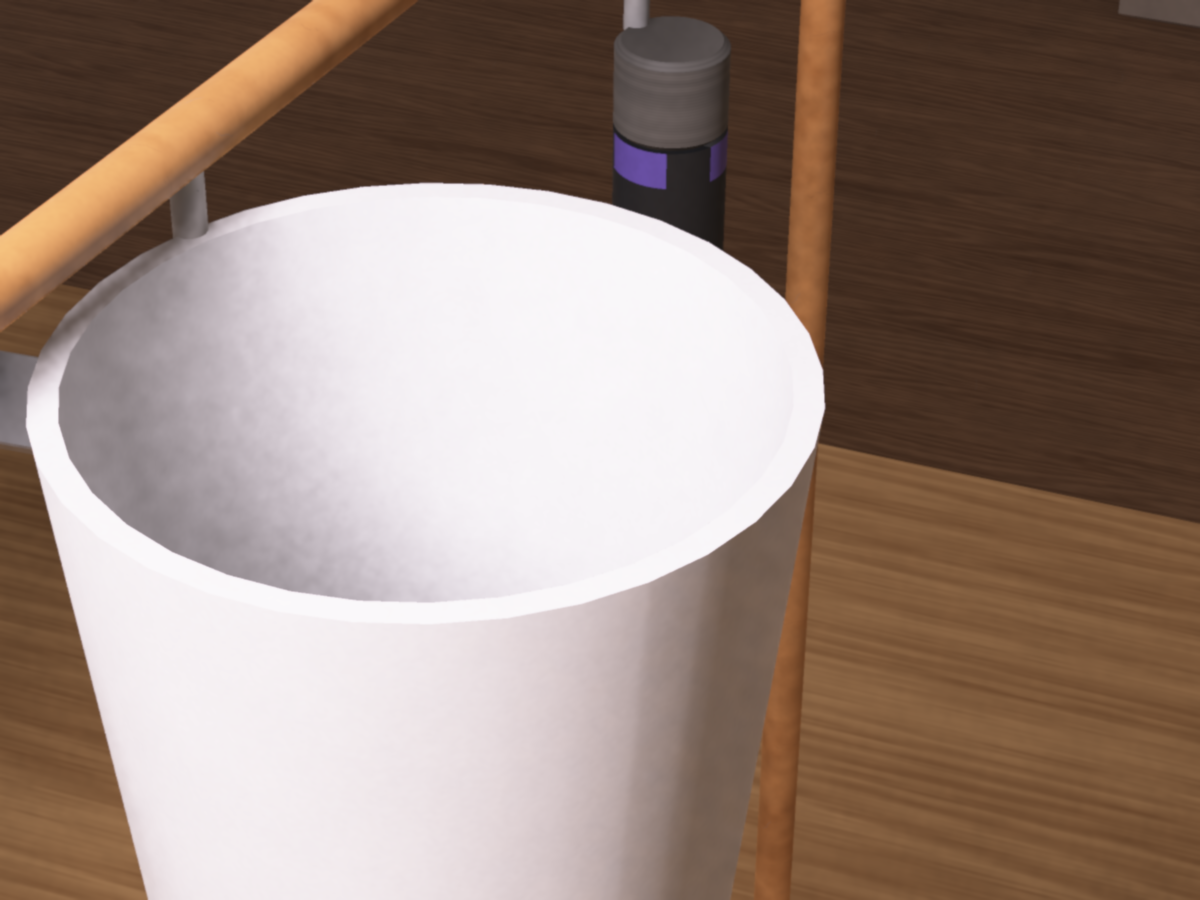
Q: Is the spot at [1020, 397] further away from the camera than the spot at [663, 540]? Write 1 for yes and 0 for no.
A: 1
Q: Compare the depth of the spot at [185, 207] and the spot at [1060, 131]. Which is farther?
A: the spot at [1060, 131]
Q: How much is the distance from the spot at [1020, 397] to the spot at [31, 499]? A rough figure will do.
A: roughly 145 cm
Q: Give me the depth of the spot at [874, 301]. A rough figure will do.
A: roughly 252 cm
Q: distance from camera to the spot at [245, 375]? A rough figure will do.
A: roughly 32 cm
